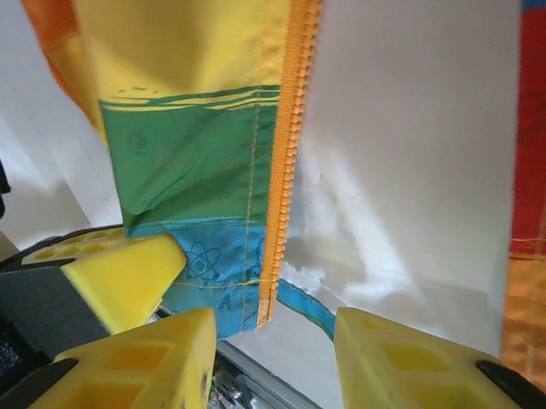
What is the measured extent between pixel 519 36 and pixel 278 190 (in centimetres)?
8.2

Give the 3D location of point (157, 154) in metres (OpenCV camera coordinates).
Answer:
(-0.041, -0.018, 0.121)

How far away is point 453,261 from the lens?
0.367 ft

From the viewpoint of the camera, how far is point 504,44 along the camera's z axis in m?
0.07

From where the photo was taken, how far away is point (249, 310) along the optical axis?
142 millimetres

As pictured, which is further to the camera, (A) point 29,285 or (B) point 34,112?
(B) point 34,112

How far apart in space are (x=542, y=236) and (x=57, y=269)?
0.15 meters

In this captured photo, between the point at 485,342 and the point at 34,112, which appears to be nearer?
the point at 485,342

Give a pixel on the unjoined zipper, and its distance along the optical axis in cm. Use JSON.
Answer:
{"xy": [290, 153], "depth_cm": 12.3}

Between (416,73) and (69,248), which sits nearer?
(416,73)

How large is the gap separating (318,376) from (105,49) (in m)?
0.23

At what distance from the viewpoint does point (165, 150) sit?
12.1cm

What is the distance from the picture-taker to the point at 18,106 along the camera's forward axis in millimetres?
531

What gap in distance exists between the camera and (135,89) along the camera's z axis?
0.363 ft

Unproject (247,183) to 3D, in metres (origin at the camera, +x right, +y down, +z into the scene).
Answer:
(-0.009, -0.008, 0.126)

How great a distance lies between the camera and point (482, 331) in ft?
0.39

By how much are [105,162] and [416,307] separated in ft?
1.02

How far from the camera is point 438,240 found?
11.2cm
